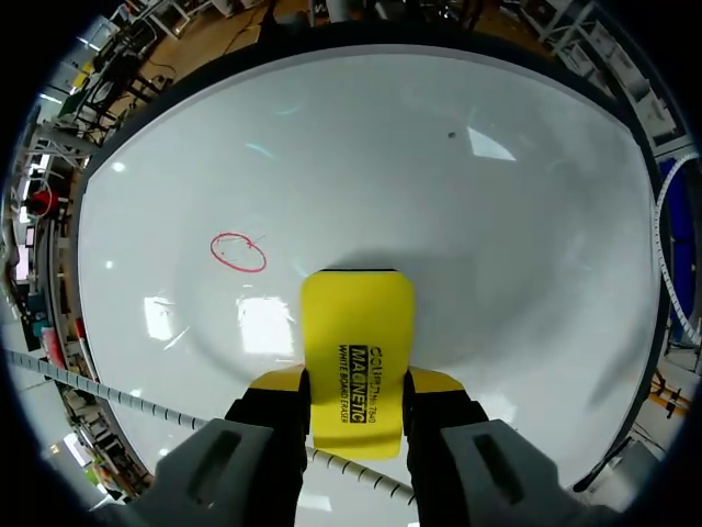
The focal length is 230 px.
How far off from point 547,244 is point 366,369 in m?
0.137

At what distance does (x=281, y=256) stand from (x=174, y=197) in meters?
0.111

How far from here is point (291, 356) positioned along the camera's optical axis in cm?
12.9

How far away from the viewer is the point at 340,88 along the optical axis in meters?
0.121

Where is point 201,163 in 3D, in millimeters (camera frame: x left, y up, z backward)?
(116, 79, -130)

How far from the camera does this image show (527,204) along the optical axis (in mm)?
114

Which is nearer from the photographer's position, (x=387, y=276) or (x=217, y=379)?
(x=387, y=276)

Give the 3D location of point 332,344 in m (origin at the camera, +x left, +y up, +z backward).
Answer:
(0.010, -0.031, -0.091)

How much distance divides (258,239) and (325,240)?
4.1cm

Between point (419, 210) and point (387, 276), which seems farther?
point (419, 210)

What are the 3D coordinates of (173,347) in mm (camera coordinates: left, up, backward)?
(150, -64, -137)

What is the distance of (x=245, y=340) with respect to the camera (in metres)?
0.131

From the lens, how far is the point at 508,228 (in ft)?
0.381

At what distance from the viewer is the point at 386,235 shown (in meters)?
0.122

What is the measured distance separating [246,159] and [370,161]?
8.1 cm

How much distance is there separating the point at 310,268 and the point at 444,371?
100 mm

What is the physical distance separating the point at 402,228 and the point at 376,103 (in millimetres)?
84

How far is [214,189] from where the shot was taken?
130 millimetres

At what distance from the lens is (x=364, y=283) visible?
90mm

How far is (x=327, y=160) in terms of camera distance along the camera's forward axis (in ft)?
0.404
